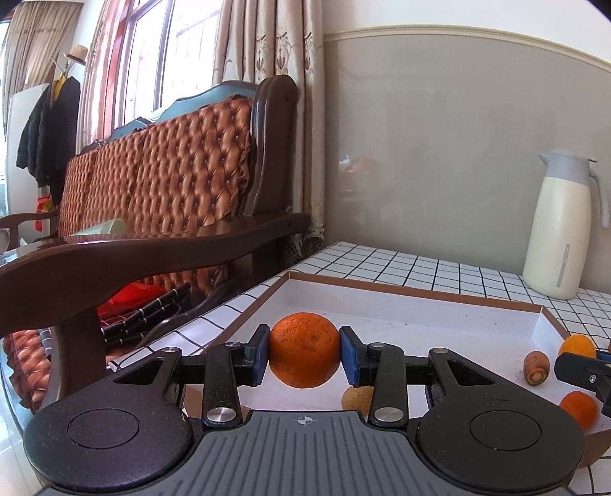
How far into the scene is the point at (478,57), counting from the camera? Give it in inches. 16.8
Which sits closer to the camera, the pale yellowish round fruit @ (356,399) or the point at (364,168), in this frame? pale yellowish round fruit @ (356,399)
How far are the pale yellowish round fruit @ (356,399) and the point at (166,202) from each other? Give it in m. 0.676
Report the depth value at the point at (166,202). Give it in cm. 66.8
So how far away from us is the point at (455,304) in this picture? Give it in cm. 29.5
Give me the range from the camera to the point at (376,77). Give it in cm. 56.3
